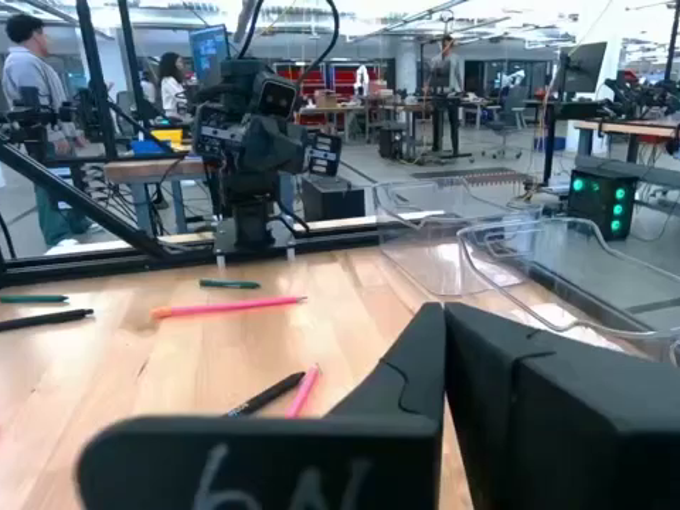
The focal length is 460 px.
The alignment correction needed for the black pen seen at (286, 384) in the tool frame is 11 cm to the left and 20 cm down.
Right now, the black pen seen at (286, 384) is 34 cm from the gripper tips.
